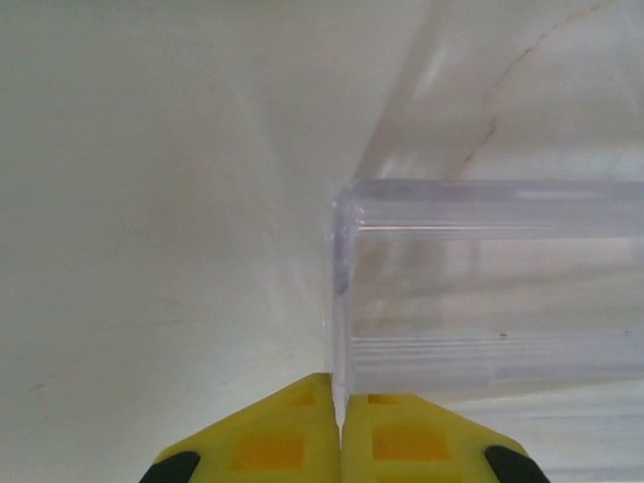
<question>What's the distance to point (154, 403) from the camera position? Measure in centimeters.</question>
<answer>13.6 centimeters</answer>
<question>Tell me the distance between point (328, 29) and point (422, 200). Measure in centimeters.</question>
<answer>4.9 centimeters</answer>
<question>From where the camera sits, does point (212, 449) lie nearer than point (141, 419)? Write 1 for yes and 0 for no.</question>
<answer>1</answer>
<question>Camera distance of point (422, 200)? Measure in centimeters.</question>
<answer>12.2 centimeters</answer>
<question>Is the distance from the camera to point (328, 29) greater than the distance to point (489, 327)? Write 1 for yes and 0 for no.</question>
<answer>0</answer>
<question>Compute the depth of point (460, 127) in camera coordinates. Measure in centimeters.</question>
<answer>11.7 centimeters</answer>
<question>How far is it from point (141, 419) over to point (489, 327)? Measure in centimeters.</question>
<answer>10.6 centimeters</answer>
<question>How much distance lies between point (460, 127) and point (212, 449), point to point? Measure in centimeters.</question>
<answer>9.4 centimeters</answer>
